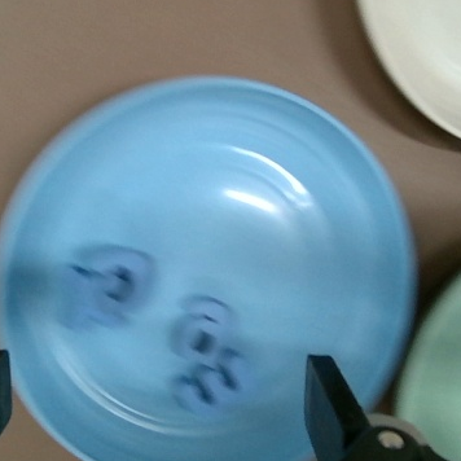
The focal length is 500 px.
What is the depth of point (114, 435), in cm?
24.5
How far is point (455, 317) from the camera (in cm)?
28.8
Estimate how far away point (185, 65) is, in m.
0.25
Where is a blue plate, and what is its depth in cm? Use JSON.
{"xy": [259, 209], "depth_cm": 26.2}
